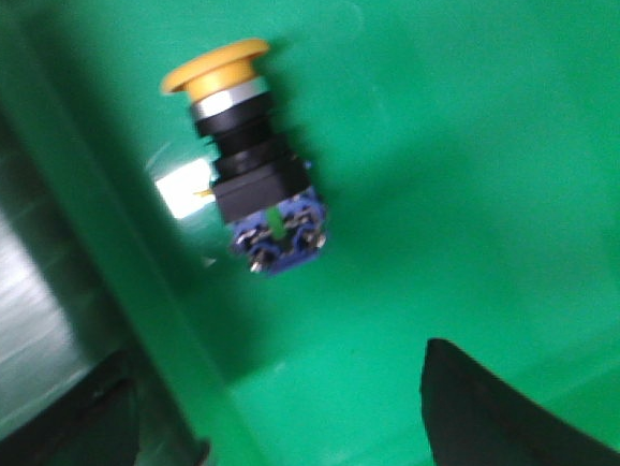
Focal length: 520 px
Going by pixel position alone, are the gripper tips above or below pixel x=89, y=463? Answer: The gripper tips appear above pixel x=89, y=463 in the image.
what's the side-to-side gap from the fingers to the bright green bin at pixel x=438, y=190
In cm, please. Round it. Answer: 7 centimetres right, approximately.
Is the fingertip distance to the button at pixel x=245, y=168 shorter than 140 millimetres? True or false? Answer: True
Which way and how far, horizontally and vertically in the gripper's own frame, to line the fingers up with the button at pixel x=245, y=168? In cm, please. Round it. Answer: It's 1 centimetre left and 3 centimetres up.
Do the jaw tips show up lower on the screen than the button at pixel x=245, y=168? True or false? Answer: True.
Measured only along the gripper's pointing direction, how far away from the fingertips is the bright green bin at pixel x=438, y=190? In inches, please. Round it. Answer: About 4 inches along the axis.
